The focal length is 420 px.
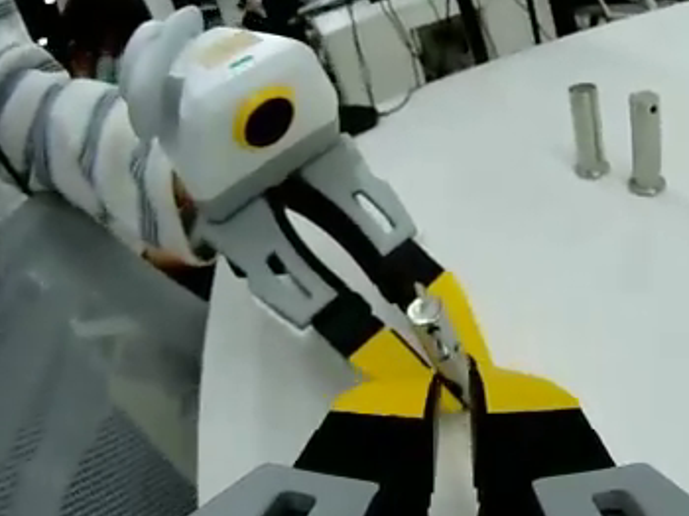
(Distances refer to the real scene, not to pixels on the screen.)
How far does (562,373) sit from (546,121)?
26.0 centimetres

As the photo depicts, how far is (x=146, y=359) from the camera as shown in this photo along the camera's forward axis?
0.26 m

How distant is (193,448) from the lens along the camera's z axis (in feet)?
0.78

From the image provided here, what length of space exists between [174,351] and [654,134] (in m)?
0.34

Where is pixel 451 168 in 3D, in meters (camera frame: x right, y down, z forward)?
(0.088, -0.073, 0.329)

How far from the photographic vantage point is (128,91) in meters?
0.14

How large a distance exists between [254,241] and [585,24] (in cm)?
245.5

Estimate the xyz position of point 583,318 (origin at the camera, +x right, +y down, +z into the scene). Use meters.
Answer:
(0.110, 0.032, 0.173)

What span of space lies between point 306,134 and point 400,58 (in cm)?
190.2

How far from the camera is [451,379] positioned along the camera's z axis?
15.1 centimetres

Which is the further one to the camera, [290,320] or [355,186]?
[355,186]

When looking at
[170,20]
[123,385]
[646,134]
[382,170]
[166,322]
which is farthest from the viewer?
[382,170]

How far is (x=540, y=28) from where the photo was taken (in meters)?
1.71

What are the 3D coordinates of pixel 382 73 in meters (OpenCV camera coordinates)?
(0.164, -0.886, 1.879)

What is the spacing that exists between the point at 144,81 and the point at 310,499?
144 mm

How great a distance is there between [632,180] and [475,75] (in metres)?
0.34

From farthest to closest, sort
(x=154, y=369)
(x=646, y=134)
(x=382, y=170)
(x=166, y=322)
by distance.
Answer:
(x=382, y=170)
(x=166, y=322)
(x=154, y=369)
(x=646, y=134)

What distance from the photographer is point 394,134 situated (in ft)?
1.41

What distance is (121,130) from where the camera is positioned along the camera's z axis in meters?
0.22

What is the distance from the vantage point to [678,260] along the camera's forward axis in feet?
0.54

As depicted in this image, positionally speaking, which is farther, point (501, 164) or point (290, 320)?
point (501, 164)

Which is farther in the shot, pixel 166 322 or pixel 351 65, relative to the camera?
pixel 351 65

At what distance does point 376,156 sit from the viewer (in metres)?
0.41
